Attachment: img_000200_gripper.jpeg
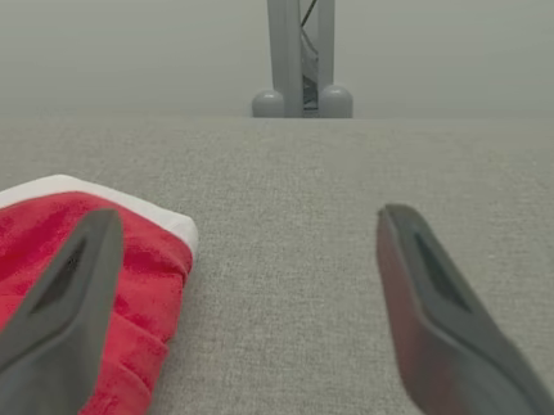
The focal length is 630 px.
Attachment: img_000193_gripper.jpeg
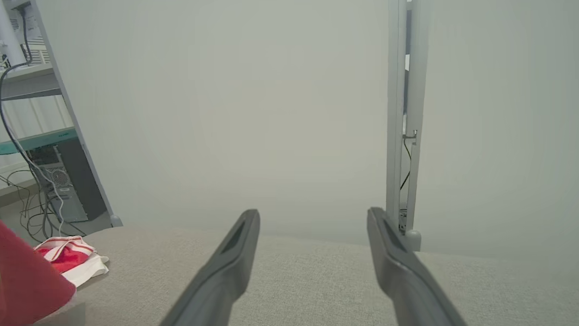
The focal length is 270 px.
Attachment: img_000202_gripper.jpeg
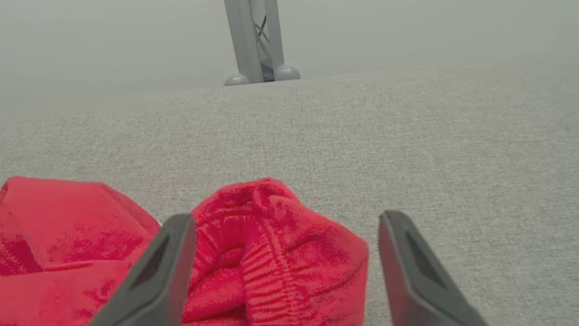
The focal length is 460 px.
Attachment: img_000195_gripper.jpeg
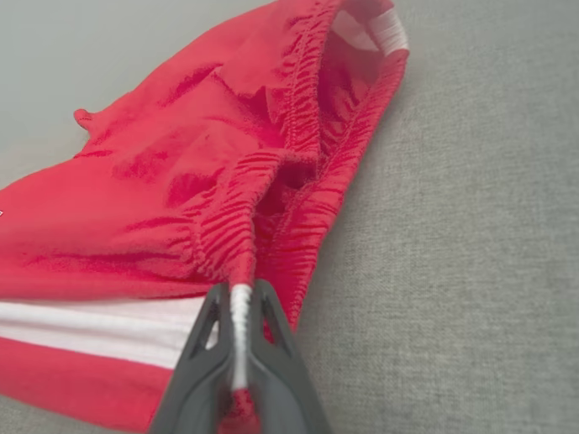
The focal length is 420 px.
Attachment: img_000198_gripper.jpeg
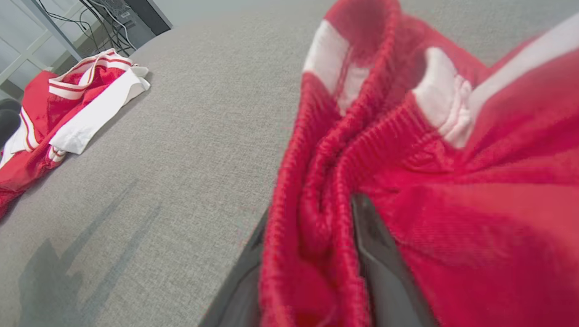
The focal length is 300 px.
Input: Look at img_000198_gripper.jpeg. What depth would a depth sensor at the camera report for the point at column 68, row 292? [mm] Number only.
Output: 200
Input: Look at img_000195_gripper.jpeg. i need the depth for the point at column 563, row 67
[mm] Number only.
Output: 190
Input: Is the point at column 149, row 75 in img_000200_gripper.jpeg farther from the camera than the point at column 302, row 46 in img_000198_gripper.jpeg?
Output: Yes.
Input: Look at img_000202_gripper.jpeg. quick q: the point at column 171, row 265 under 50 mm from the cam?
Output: No.
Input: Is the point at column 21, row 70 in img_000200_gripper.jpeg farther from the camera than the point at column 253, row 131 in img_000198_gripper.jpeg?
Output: Yes.
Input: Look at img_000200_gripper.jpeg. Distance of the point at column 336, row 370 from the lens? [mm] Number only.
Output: 255
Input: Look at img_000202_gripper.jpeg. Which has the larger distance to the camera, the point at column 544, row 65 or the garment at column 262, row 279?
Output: point at column 544, row 65
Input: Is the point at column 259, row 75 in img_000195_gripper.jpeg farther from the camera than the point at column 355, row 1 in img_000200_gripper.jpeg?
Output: No.
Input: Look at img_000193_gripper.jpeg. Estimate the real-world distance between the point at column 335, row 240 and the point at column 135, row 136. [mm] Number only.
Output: 669
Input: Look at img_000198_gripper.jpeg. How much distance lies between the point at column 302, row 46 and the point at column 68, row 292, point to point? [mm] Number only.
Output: 245
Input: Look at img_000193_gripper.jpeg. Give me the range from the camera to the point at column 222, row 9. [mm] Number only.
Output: 643
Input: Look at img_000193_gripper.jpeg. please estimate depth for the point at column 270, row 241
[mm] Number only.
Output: 470
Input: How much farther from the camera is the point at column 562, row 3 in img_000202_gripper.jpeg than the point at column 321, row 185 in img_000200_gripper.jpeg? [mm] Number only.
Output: 259
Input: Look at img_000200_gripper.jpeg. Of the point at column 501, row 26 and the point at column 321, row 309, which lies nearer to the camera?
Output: point at column 321, row 309
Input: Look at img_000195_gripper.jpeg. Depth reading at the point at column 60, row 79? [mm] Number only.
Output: 732
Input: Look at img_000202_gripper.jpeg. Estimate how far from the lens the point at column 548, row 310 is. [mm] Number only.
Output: 186
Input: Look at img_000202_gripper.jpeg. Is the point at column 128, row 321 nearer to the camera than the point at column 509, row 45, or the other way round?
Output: point at column 128, row 321
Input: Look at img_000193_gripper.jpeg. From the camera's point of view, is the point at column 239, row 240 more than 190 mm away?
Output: No.
